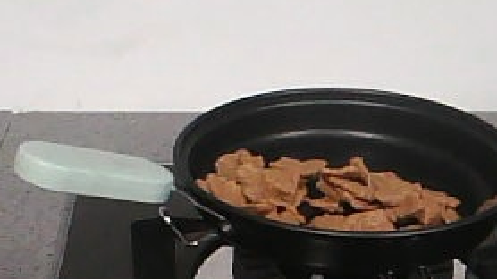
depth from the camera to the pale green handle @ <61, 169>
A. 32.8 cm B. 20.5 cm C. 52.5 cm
A
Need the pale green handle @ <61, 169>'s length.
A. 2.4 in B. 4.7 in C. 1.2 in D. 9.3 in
A
